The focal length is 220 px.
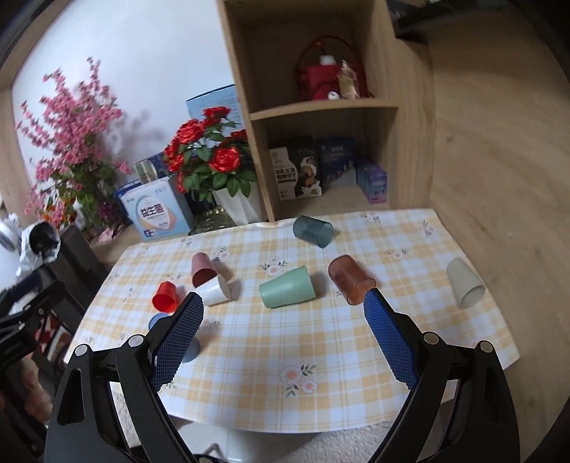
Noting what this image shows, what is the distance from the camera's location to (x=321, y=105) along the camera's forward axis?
19.20 inches

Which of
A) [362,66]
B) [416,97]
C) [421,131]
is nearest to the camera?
[416,97]

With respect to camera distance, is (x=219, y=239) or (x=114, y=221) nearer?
(x=219, y=239)

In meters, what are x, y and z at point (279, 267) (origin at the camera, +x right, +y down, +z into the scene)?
(-0.004, 0.078, 0.563)

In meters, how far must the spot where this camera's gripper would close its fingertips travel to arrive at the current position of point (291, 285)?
0.31

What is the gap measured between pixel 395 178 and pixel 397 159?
70 mm

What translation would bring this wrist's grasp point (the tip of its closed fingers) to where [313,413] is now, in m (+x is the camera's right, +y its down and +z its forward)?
(0.051, 0.248, 0.138)

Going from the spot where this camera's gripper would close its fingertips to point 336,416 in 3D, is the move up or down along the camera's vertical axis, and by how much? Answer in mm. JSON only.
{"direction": "down", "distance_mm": 248}

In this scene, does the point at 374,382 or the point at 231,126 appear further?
the point at 231,126

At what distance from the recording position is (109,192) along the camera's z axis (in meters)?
0.98

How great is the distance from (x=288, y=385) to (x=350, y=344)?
0.14 meters

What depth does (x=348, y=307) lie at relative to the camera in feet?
1.40

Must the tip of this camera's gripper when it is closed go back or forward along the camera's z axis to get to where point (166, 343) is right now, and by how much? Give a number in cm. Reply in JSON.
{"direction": "back", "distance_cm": 5.4}

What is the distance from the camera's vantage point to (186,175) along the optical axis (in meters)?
0.57

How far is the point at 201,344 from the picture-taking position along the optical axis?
409 millimetres

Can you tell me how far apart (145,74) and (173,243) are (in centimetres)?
83.7

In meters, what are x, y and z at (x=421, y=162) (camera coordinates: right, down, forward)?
(0.435, -0.232, 0.555)

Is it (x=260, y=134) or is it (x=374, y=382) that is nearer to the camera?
(x=374, y=382)

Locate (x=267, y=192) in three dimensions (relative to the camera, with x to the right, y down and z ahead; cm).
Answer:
(-4.2, -13.2, 64.6)

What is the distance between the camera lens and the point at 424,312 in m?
0.37

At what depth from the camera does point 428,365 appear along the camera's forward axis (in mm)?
54

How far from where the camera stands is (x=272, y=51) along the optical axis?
0.64 meters

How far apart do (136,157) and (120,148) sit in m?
0.13

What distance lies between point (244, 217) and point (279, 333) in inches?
16.76

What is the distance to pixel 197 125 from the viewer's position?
49.6 cm

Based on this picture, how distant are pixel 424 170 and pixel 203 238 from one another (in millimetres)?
778

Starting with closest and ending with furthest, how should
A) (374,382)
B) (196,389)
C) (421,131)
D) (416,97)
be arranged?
(374,382), (196,389), (416,97), (421,131)
